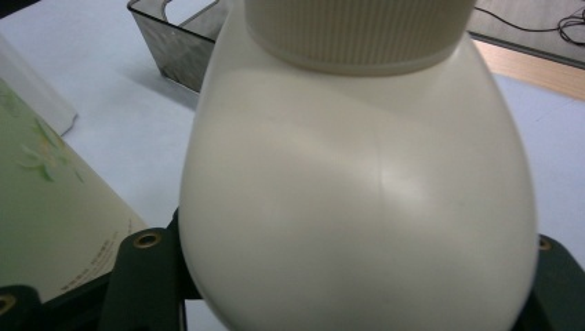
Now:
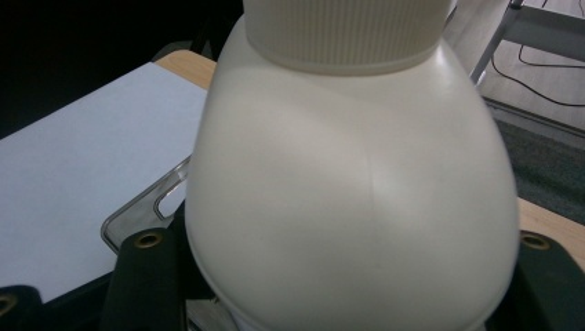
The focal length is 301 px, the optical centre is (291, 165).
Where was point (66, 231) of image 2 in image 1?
[91, 58]
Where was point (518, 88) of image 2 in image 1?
[487, 19]
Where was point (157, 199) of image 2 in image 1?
[164, 2]
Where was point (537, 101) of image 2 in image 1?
[504, 29]
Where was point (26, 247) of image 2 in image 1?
[63, 68]
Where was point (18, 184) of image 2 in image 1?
[43, 35]
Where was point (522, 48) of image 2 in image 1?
out of view
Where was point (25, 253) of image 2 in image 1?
[62, 71]
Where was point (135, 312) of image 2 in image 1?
on the gripper
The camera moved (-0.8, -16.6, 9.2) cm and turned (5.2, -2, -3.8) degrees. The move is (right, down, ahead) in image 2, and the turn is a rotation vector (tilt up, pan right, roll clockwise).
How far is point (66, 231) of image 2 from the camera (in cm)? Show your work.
Match in image 1: (91, 58)
Lens distortion: small
Without the rotation = (91, 58) rotated by (-5.2, 2, 3.8) degrees = (117, 78)
Parallax in y = 78 - 231 = -153 px
Pixels from centre = 78 - 165 = -87 px
Depth = (focal length × move down - pixels from centre × move ahead) / parallax = (301 × (-16.6) - (-87) × 9.2) / (-153) = (-4996.6 - (-800.4)) / (-153) = -4196.2 / (-153) = 27.4 cm
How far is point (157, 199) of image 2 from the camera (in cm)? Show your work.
Match in image 1: (164, 2)
Lens distortion: small
Without the rotation = (164, 2) rotated by (-5.2, 2, 3.8) degrees = (191, 30)
Parallax in y = 30 - 199 = -169 px
Pixels from centre = 30 - 165 = -135 px
Depth = (focal length × move down - pixels from centre × move ahead) / parallax = (301 × (-16.6) - (-135) × 9.2) / (-169) = (-4996.6 - (-1242)) / (-169) = -3754.6 / (-169) = 22.2 cm
